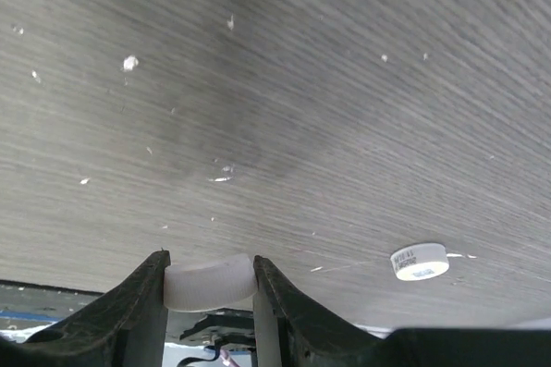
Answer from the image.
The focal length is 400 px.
Q1. Before I pick it up, is the small round white plastic cap at (419, 261) wider than 10 mm?
A1. Yes.

Q2. what depth is the small round white plastic cap at (419, 261) at
[mm]
A2. From the lens, the small round white plastic cap at (419, 261) is about 226 mm away.

